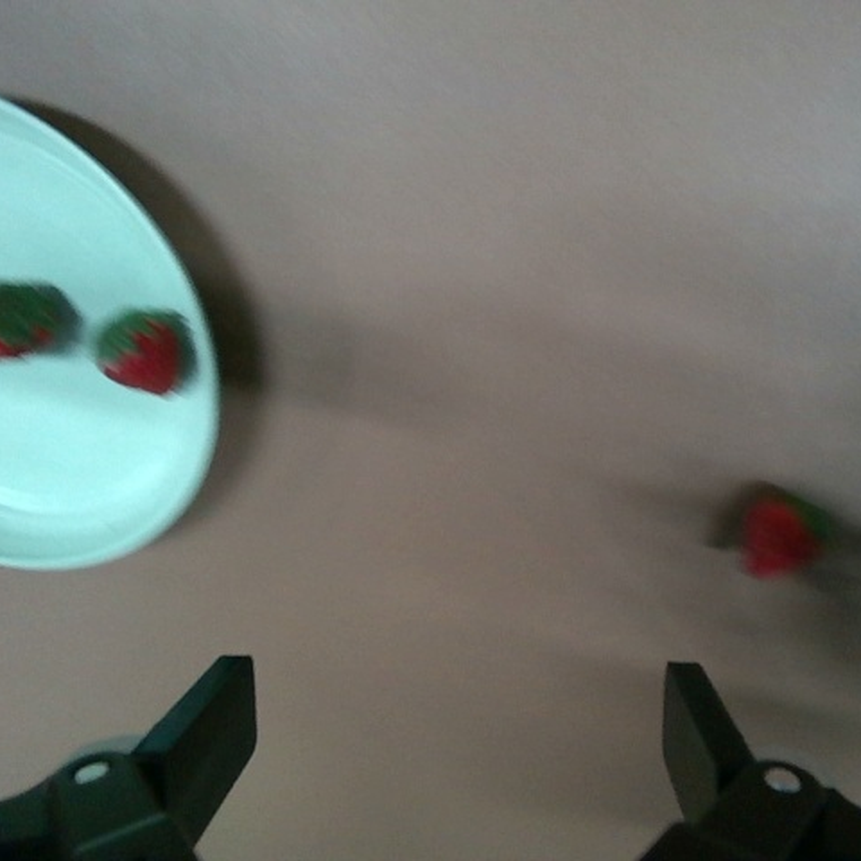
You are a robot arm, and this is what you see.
Camera view: the strawberry seen at (142, 348) left or right of the gripper? Format: JSON

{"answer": "left"}

find the forward offset of the strawberry seen at (142, 348) from the fingertips along the tool axis
Use cm. Format: JSON

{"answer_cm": 10.5}

What about the mint-green plate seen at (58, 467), within 34 cm of the jaw tips? Format: JSON

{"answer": true}

